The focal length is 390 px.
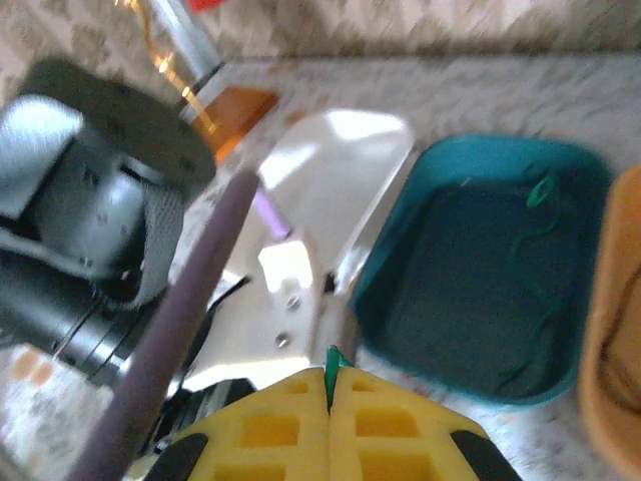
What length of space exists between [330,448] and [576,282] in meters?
0.327

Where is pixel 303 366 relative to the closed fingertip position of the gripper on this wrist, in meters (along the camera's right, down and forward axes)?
(-0.009, 0.012, 0.055)

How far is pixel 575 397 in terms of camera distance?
0.929 feet

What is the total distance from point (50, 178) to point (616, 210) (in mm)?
343

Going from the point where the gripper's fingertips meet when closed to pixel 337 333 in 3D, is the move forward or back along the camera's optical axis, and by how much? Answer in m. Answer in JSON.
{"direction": "forward", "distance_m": 0.065}

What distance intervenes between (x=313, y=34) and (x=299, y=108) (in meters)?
0.161

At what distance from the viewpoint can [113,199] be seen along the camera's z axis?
132 millimetres

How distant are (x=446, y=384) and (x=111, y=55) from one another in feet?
2.532

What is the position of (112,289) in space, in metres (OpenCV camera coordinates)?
(-0.091, 0.021, 0.167)

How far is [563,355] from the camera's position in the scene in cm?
28.1

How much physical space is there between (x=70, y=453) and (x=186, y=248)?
0.825 feet

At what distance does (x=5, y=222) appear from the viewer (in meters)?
0.136

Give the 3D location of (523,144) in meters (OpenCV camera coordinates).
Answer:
(0.185, -0.088, 0.359)

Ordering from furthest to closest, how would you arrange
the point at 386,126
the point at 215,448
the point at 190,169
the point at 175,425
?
the point at 386,126
the point at 175,425
the point at 190,169
the point at 215,448

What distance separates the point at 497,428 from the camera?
11.36 inches

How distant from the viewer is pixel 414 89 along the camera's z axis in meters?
0.558

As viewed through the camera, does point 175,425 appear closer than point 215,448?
No

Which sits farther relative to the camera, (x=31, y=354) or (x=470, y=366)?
(x=31, y=354)

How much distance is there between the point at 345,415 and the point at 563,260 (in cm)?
34.3

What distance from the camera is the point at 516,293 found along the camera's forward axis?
33.9 centimetres

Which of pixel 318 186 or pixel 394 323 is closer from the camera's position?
pixel 394 323

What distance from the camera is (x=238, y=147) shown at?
2.013 feet

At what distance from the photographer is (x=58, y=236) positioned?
13.9cm

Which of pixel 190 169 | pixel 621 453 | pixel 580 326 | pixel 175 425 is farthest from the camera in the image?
pixel 580 326

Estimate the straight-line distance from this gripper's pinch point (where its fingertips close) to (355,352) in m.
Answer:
0.077

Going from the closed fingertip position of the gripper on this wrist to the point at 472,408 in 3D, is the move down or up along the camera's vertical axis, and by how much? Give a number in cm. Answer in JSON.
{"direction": "down", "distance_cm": 9.5}

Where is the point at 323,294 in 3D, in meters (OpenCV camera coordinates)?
(0.000, 0.024, 0.175)
